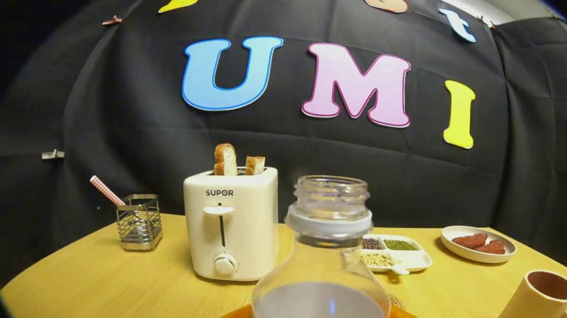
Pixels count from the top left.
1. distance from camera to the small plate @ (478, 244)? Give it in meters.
From where the picture was taken, the small plate @ (478, 244) is about 0.358 m away.
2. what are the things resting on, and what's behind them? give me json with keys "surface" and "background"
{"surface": "light wood-look table", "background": "black cloth with colorful letters"}
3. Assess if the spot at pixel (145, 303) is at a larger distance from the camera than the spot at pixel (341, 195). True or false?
True
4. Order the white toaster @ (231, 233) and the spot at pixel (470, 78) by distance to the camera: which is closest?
Checking the white toaster @ (231, 233) against the spot at pixel (470, 78), the one with less depth is the white toaster @ (231, 233).
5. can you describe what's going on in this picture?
a clear bottle is right in front of the camera, with a cream supor toaster holding bread behind it on a wooden-looking table. there's also a wire basket, a divided dish of small bits of food, a plate with reddish-brown food and a brown cup. colorful cutout letters hang on a dark cloth backdrop.
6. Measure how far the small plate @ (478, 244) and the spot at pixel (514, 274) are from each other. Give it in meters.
A straight line from the small plate @ (478, 244) to the spot at pixel (514, 274) would be 0.141 m long.
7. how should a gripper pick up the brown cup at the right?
gently by its sides, keeping it upright
